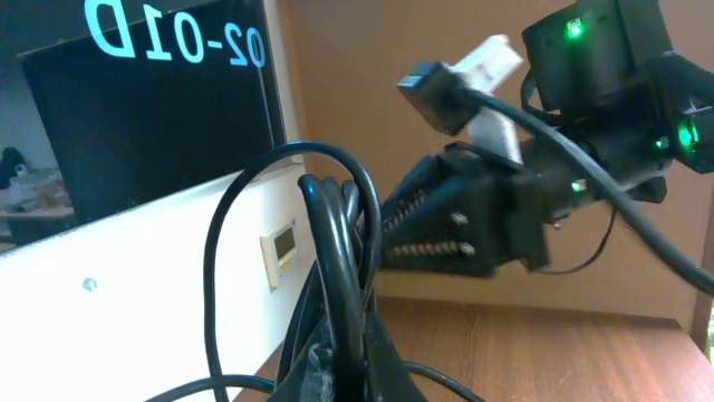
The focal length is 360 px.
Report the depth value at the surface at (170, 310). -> 55.2 cm
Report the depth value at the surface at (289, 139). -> 95.7 cm
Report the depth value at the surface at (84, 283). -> 43.9 cm
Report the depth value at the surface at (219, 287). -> 65.1 cm
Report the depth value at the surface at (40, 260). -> 41.1 cm
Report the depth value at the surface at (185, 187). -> 64.7 cm
